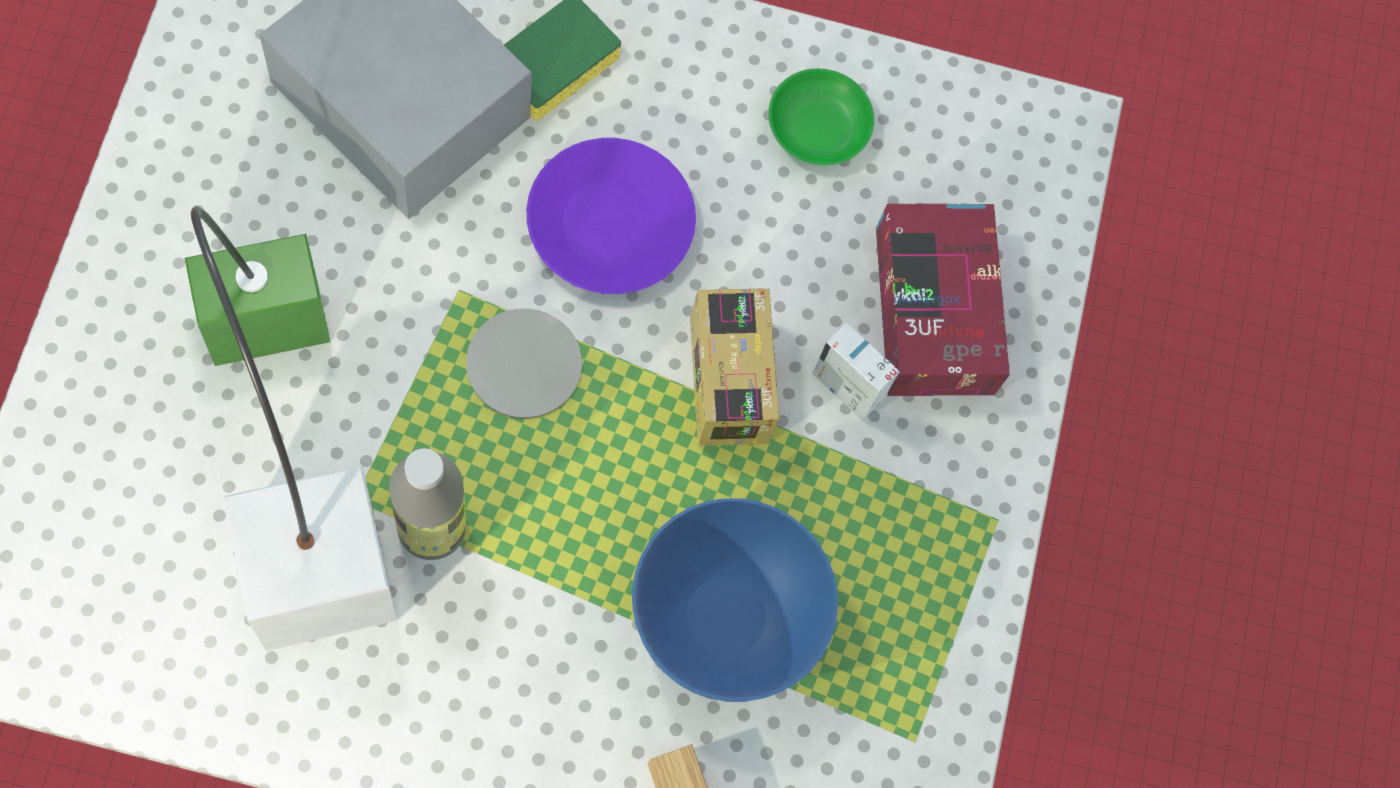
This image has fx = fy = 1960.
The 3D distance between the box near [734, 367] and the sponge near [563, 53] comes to 36 centimetres.
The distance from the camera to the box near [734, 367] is 172 centimetres.
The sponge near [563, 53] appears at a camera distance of 185 centimetres.
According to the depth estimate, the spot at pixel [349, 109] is 174 centimetres from the camera.
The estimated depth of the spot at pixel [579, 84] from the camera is 186 centimetres.
